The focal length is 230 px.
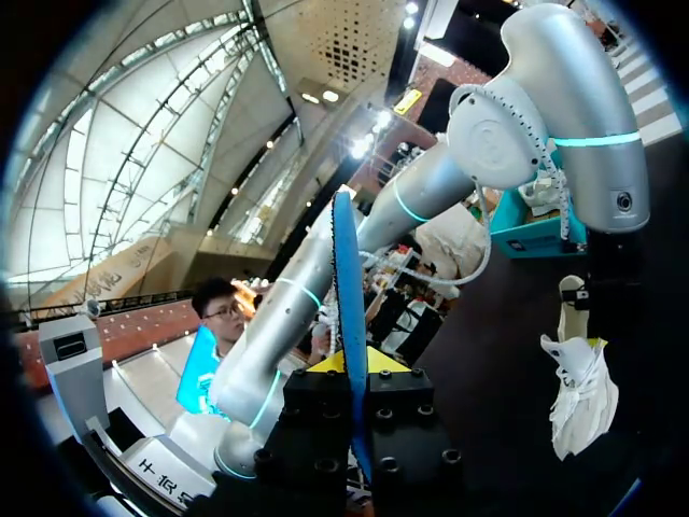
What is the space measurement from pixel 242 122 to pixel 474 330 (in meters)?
5.839

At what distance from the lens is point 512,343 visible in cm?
47.0

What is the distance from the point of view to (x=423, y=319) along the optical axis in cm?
143.7

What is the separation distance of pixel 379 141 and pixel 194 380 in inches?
275.11

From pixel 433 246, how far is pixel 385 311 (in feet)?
1.656

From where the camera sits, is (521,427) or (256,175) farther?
(256,175)

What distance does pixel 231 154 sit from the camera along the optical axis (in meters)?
4.417

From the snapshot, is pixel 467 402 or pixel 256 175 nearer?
pixel 467 402

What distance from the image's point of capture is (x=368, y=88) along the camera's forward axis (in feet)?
17.327

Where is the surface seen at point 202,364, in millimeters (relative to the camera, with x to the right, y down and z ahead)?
(-1072, 681, 1169)

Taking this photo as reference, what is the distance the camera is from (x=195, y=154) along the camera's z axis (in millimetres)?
3368

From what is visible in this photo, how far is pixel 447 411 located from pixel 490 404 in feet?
0.525

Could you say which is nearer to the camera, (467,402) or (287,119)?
(467,402)

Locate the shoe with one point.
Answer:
[582,382]

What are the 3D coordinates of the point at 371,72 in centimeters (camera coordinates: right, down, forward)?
(36.4, -572.2, 494.6)

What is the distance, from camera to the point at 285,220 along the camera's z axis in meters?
7.281

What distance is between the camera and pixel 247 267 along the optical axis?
7011mm

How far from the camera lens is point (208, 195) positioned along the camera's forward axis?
4.420 metres

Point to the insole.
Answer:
(351,311)
